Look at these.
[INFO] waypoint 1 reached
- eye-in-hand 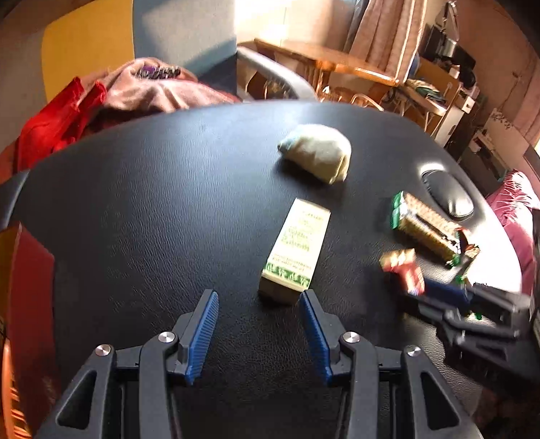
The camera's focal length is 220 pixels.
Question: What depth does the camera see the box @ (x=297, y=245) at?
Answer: Approximately 5.8 inches

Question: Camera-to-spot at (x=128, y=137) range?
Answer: Approximately 9.9 inches

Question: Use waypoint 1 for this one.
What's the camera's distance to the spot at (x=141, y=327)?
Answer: Approximately 4.9 inches

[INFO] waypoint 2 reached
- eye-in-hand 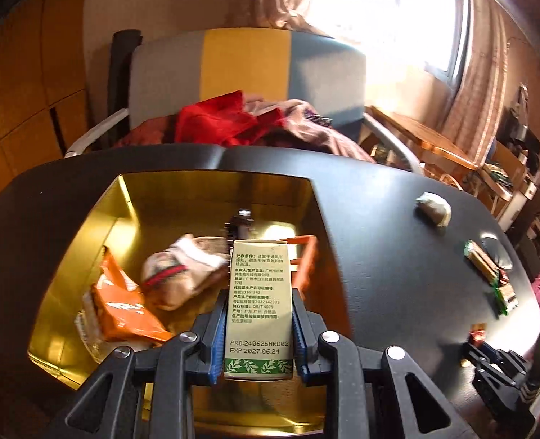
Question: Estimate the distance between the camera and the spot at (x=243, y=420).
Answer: Approximately 4.9 inches

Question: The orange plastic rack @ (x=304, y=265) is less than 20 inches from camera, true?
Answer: Yes

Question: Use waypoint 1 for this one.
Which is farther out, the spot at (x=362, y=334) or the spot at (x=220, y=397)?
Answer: The spot at (x=362, y=334)

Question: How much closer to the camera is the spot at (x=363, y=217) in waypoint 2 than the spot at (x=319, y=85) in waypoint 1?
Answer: 14.9 inches

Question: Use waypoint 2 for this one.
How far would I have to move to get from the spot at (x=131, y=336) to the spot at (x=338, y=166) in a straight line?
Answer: Approximately 18.3 inches

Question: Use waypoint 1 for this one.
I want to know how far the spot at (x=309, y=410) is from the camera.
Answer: Approximately 4.2 inches

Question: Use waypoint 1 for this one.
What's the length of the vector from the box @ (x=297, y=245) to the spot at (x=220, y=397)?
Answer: Approximately 4.5 inches

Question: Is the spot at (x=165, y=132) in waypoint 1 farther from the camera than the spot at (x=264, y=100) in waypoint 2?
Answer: No

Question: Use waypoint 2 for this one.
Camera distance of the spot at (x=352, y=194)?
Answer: Approximately 15.1 inches

